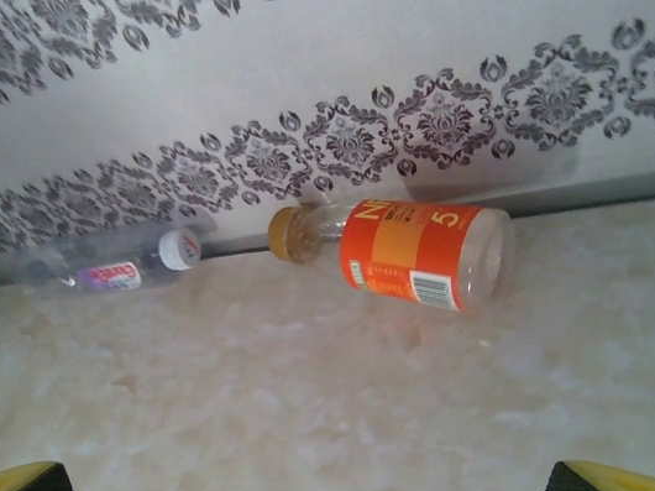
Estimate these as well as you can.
In a left-right flipped copy of this image, is the gripper to the left or right of the blue-purple label near <111, 268>?
[A] left
[B] right
Answer:
A
If the tan cap near <281, 235> were turned to face away from the blue-purple label near <111, 268>, which way would it face in the image, left or right?
[A] right
[B] left
Answer:
A
